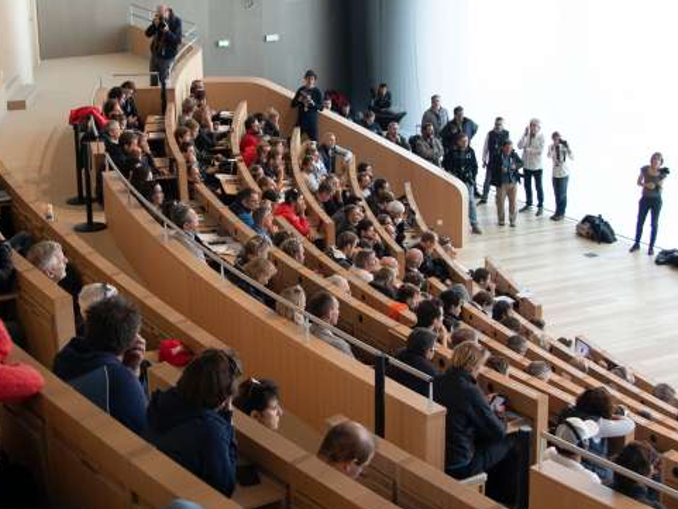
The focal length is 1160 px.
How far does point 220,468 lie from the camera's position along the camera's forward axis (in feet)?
10.3

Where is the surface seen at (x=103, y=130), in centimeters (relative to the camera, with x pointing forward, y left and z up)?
(939, 193, 102)

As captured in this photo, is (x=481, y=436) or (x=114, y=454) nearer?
(x=114, y=454)

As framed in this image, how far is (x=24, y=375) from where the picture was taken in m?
3.09

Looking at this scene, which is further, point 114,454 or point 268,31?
point 268,31

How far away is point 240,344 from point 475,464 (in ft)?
5.29

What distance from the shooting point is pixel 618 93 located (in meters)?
14.7

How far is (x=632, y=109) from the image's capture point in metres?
14.5

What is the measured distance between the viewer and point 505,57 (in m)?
16.8

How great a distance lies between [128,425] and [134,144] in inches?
239

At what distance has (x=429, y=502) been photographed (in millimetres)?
3794

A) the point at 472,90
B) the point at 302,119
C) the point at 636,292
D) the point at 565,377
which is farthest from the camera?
the point at 472,90

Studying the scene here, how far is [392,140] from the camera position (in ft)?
49.3

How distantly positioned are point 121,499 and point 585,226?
39.7 feet

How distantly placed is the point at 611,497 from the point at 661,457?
1.48 metres

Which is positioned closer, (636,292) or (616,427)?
(616,427)

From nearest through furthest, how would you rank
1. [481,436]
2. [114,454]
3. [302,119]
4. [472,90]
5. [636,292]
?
[114,454]
[481,436]
[636,292]
[302,119]
[472,90]

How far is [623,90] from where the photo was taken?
48.0ft

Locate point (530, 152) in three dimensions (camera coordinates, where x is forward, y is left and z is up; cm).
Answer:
(1502, -247, 131)

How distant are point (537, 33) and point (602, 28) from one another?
1361mm

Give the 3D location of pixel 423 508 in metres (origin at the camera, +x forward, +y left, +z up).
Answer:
(3.82, -0.27, -0.82)

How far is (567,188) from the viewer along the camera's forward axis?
15.2 metres

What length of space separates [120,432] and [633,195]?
1254 cm
